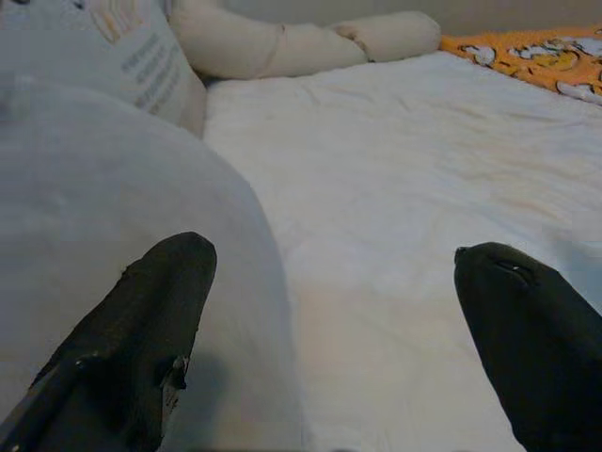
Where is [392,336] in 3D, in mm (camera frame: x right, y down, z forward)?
(78, 96, 345)

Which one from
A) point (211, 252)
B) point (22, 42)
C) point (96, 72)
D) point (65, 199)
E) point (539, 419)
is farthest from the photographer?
point (96, 72)

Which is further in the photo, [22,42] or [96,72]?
[96,72]

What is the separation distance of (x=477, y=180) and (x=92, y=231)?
1.750 ft

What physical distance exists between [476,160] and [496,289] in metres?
0.591

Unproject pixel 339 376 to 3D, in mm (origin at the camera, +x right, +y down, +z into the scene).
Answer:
(28, 120, 316)

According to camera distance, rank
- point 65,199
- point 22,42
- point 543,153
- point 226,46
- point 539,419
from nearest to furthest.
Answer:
point 539,419 < point 65,199 < point 22,42 < point 543,153 < point 226,46

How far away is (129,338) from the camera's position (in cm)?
6.2

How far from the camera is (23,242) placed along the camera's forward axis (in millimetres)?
140

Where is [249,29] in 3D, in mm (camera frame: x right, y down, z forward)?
(-141, -509, 985)

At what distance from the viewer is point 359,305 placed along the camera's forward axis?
1.235 feet

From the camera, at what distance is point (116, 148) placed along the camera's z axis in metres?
0.225

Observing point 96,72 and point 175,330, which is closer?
point 175,330

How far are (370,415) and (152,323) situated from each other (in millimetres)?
264

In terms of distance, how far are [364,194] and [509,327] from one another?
47.6cm

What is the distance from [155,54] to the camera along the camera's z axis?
60.3cm

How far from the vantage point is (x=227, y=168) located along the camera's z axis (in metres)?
0.308

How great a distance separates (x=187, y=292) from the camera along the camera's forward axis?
0.277ft

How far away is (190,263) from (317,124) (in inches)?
28.05

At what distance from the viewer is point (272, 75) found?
103.8 cm

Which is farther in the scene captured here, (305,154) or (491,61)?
(491,61)

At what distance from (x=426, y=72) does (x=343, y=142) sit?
443 mm

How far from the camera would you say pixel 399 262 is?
426mm
